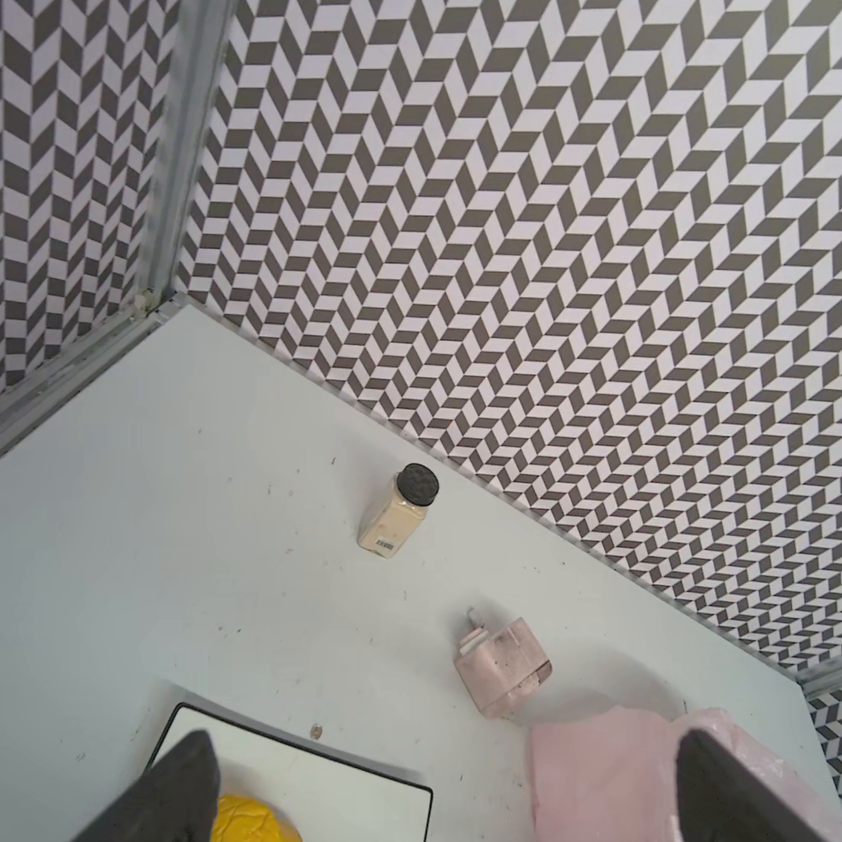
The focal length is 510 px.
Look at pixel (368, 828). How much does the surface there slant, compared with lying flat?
7°
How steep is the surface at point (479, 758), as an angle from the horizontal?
0°
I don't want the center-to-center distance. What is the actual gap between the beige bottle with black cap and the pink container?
9.8 centimeters
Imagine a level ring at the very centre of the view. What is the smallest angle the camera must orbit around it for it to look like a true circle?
54°
